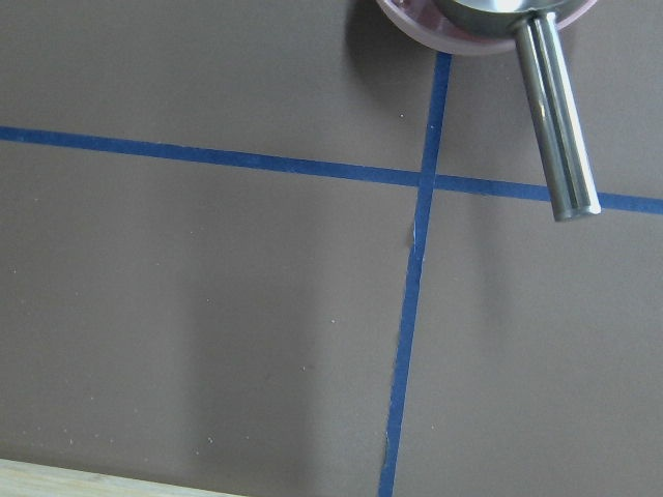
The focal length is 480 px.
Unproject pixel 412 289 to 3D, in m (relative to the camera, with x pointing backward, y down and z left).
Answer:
(-0.328, 0.029, -0.055)

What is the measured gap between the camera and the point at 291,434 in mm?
339

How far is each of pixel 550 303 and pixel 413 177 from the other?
0.126 m

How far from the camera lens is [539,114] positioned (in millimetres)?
217

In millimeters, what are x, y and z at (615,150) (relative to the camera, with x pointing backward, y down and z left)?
(-315, -64, -187)

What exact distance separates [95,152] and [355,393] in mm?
249

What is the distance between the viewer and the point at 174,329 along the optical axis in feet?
1.116

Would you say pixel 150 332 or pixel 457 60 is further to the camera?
pixel 150 332

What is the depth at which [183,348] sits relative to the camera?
0.341 metres

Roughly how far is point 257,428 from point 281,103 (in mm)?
228

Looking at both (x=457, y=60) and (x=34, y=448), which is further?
(x=34, y=448)

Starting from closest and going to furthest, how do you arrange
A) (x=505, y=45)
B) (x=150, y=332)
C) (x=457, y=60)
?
1. (x=505, y=45)
2. (x=457, y=60)
3. (x=150, y=332)

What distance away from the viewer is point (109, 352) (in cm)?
34.4

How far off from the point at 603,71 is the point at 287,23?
21.2 centimetres

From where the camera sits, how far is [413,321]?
1.080 feet

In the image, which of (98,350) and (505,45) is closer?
(505,45)

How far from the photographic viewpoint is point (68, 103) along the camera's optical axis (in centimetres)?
33.6

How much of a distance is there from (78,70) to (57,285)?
15.3cm

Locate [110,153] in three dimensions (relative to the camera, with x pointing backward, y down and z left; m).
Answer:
(-0.336, -0.066, 0.156)

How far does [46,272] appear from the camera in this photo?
34.4cm

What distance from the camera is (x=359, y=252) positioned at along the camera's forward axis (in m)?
0.329

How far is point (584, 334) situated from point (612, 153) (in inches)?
4.81

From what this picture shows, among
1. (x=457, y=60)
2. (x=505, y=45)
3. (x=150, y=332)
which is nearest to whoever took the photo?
(x=505, y=45)
